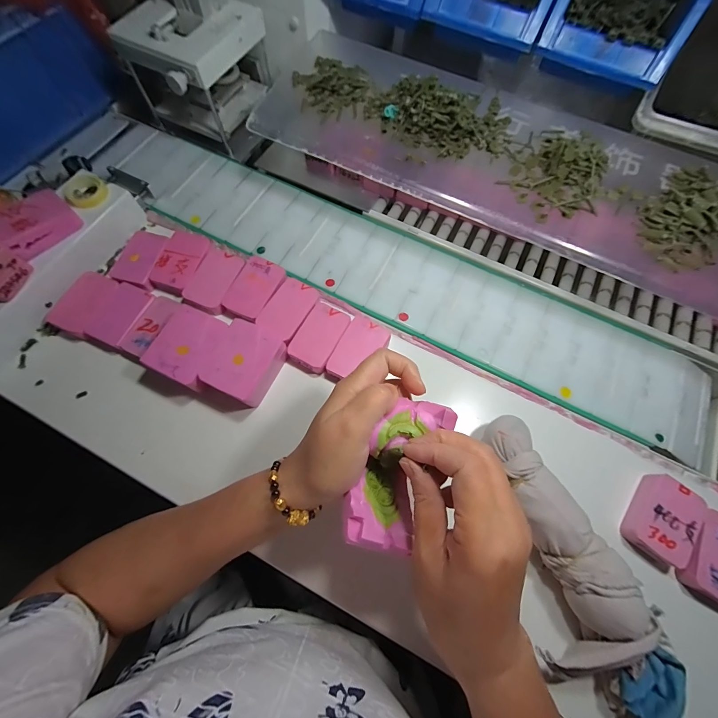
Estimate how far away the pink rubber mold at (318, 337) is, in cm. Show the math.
Endpoints: (333, 307), (300, 366)
Real span ≈ 7.4 cm
Apparent span = √((333 − 300)² + (366 − 307)²) = 68 px
Focal length ≈ 320 px
Depth = focal length × real span / apparent span = 320 × 7.4 / 68 = 34.8 cm
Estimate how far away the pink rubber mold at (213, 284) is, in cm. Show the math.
Endpoints: (227, 250), (198, 308)
Real span ≈ 7.4 cm
Apparent span = √((227 − 198)² + (308 − 250)²) = 65 px
Depth = focal length × real span / apparent span = 320 × 7.4 / 65 = 36.4 cm
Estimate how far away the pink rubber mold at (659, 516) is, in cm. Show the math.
Endpoints: (680, 483), (648, 554)
Real span ≈ 7.3 cm
Apparent span = √((680 − 648)² + (554 − 483)²) = 78 px
Depth = focal length × real span / apparent span = 320 × 7.3 / 78 = 29.9 cm
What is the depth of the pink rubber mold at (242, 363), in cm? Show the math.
Endpoints: (263, 328), (224, 393)
Real span ≈ 7.7 cm
Apparent span = √((263 − 224)² + (393 − 328)²) = 76 px
Depth = focal length × real span / apparent span = 320 × 7.7 / 76 = 32.4 cm
